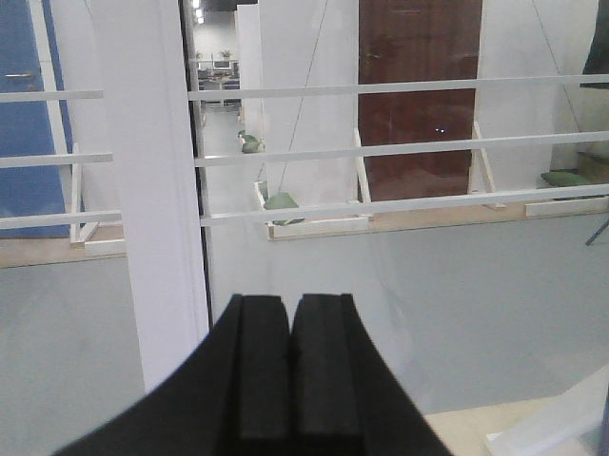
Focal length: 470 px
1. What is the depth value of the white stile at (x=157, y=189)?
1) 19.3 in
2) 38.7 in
1
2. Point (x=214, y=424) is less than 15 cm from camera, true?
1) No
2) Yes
2
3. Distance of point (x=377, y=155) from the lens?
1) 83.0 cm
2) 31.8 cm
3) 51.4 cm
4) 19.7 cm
3
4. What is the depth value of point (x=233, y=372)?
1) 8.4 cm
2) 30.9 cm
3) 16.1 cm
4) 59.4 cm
1
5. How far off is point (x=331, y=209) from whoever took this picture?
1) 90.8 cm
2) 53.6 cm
2
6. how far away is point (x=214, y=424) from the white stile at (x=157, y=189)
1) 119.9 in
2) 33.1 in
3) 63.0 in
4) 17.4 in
4
